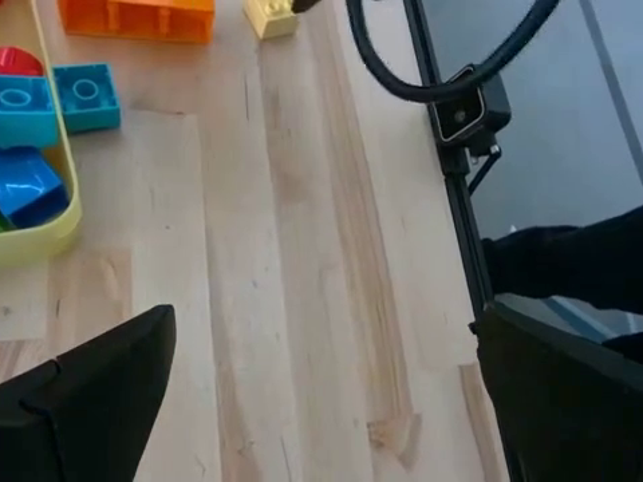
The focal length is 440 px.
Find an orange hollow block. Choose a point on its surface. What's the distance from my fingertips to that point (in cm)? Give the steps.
Where the fingertips would meet: pixel (323, 321), depth ≈ 11.0 cm
Orange hollow block: pixel (170, 20), depth ≈ 28.8 cm
Forward = object depth - fingertip depth = 28.8 - 11.0 = 17.8 cm
Right of the fingertips ≈ -8.5 cm
Down from the fingertips ≈ -16.9 cm
Distance = √(forward² + right² + down²) = √(17.8² + (-8.5)² + (-16.9)²) = 26.0 cm
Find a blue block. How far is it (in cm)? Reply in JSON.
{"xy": [16, 113], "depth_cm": 20.2}
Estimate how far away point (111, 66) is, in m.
0.283
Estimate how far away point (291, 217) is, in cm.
28.9
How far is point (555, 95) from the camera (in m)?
1.677
